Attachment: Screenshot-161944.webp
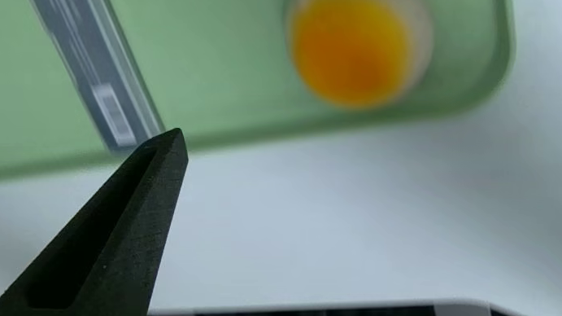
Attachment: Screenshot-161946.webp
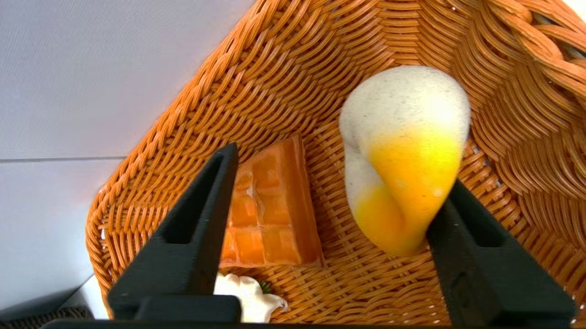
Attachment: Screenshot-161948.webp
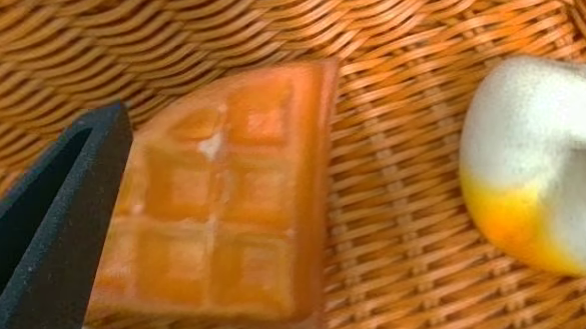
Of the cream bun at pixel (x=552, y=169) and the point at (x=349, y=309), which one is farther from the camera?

The farther one is the point at (x=349, y=309).

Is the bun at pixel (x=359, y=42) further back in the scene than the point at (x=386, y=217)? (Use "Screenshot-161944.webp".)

no

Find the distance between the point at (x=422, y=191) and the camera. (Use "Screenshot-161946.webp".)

Somewhere near 8.0 centimetres.

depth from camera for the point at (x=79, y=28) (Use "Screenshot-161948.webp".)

The point at (x=79, y=28) sits about 19.3 centimetres away.

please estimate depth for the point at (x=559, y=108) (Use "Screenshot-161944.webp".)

Roughly 24.7 centimetres.

